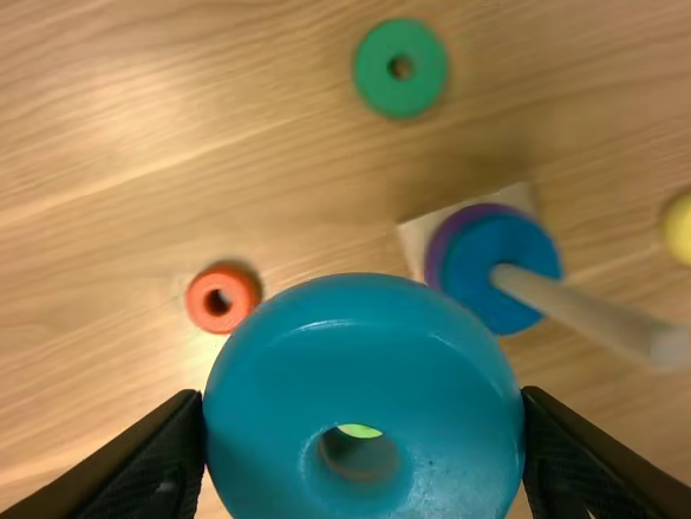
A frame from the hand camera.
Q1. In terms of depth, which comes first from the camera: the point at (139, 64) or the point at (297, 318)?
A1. That would be the point at (297, 318).

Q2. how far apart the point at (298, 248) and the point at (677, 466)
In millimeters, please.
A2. Estimated: 308 mm.

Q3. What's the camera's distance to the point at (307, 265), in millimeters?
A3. It's roughly 305 mm from the lens.

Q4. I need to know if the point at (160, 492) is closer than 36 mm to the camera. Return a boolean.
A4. false

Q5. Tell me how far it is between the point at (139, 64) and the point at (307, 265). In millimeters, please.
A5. I'd say 166 mm.

